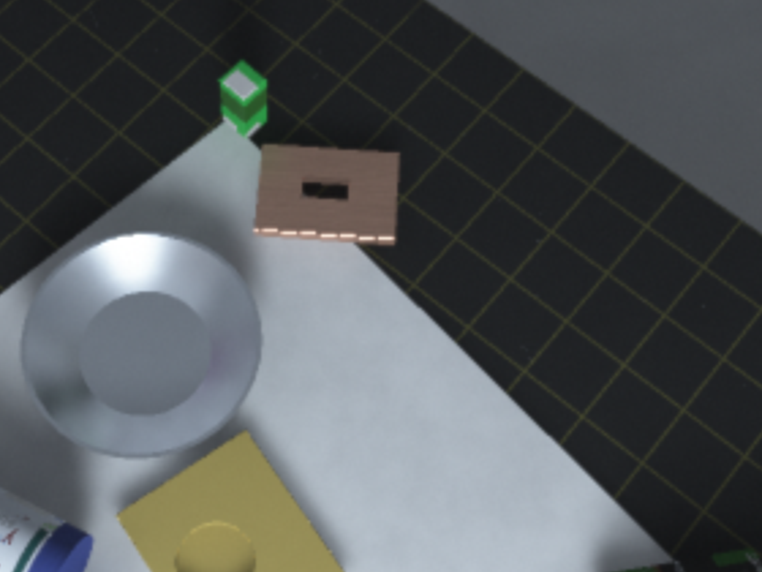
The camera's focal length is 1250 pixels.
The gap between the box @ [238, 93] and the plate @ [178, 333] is 0.089 metres.
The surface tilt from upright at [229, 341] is 55°.
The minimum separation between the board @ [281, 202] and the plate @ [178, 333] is 0.036 metres.
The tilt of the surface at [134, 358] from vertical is 90°.
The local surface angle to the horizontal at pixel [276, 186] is 0°.
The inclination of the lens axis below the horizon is 67°.
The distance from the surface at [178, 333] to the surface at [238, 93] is 0.154 metres.
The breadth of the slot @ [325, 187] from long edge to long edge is 0.015 metres.
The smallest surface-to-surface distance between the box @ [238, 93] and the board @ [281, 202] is 0.013 metres.
